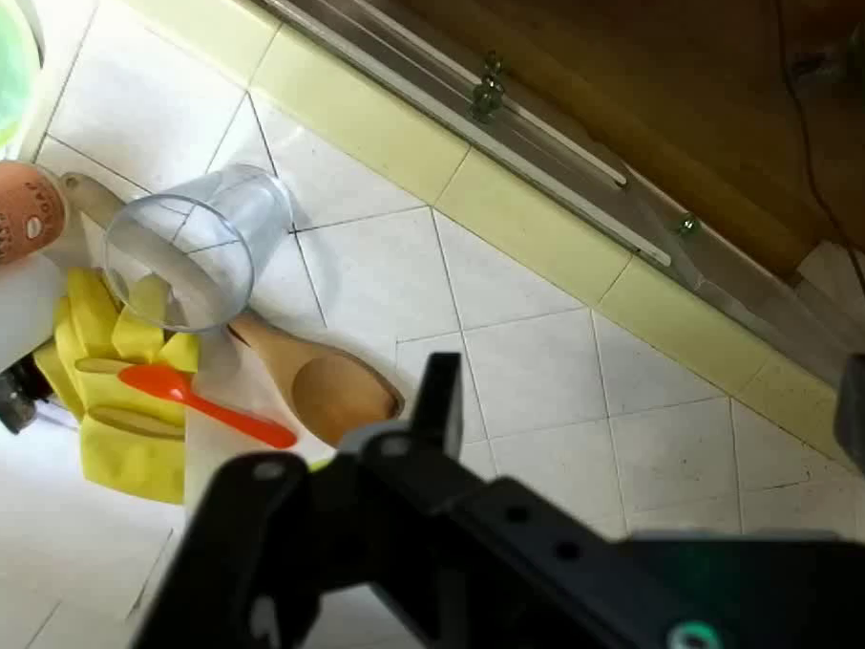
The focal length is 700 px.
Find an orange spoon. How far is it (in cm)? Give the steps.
Location: (156, 379)
Opposite edges: (127, 367), (296, 439)
Size in the image = √((296 − 127)² + (439 − 367)²) = 184 px
Real size ≈ 15.2 cm
Distance = focal length × real size / size in the image = 700 × 15.2 / 184 = 57.8 cm
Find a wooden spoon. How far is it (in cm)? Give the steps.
Location: (339, 394)
Opposite edges: (286, 404), (331, 347)
Size in the image = √((331 − 286)² + (404 − 347)²) = 73 px
Real size ≈ 5.7 cm
Distance = focal length × real size / size in the image = 700 × 5.7 / 73 = 54.7 cm
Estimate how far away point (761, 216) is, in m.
1.508
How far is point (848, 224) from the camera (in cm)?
152.0
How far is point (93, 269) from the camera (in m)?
0.549
